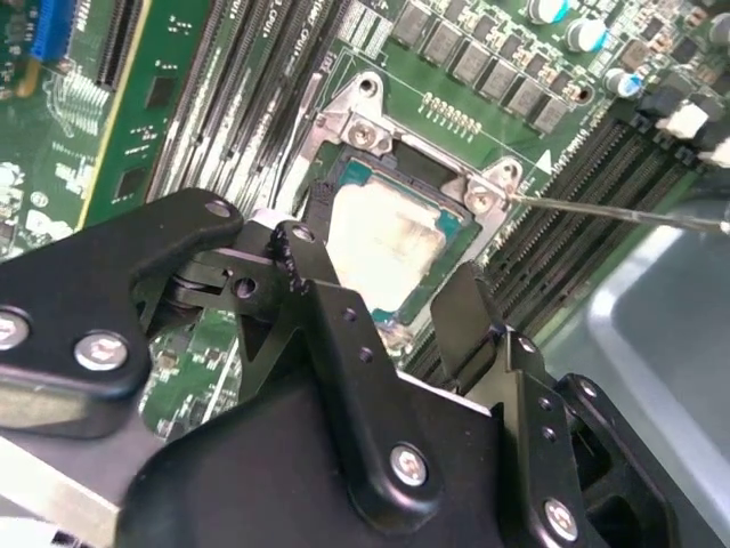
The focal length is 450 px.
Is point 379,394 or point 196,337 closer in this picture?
point 379,394

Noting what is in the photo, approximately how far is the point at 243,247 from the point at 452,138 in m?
0.082

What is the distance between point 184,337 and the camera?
0.190m

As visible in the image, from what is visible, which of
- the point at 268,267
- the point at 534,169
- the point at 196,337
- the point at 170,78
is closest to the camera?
the point at 268,267

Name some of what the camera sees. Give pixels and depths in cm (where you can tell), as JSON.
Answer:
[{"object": "cpu", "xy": [382, 228], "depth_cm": 15.7}, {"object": "lever", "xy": [616, 210]}]

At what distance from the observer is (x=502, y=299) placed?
0.182m

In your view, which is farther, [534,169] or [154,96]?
[534,169]

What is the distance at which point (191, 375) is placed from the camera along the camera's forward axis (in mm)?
201

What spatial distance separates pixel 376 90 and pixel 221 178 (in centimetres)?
5.9

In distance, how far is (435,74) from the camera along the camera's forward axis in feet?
0.457

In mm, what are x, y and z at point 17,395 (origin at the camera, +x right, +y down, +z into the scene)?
(-40, 14, 52)

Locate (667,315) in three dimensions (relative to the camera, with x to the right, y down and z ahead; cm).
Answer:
(10.5, 1.5, 15.5)

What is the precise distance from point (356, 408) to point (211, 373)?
15.2 cm

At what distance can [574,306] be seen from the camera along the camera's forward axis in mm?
186

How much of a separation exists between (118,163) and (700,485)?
0.183 metres

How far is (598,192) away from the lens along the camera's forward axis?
15.9 cm

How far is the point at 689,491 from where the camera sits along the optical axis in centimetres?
12.5

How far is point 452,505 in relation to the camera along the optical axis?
6.7 centimetres
